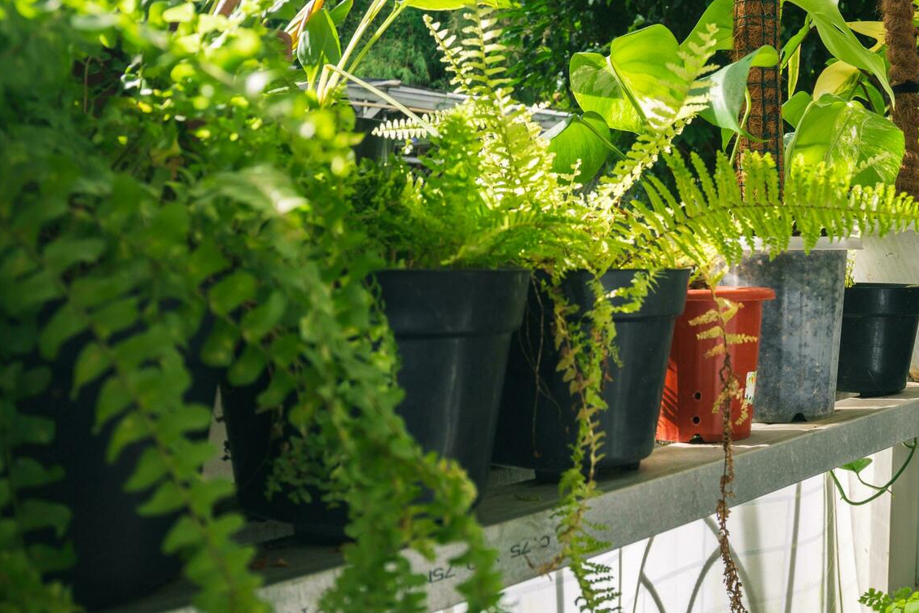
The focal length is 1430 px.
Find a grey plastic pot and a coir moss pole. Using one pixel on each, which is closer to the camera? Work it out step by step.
Grey plastic pot: pixel (796, 327), depth: about 149.4 cm
Coir moss pole: pixel (902, 60), depth: about 192.2 cm
Compare the depths: 149.4 < 192.2
Closer: grey plastic pot
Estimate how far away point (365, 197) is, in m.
1.067
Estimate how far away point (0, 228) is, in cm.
80.7
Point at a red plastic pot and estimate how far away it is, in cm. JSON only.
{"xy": [706, 369], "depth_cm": 134.9}
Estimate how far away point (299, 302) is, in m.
0.849
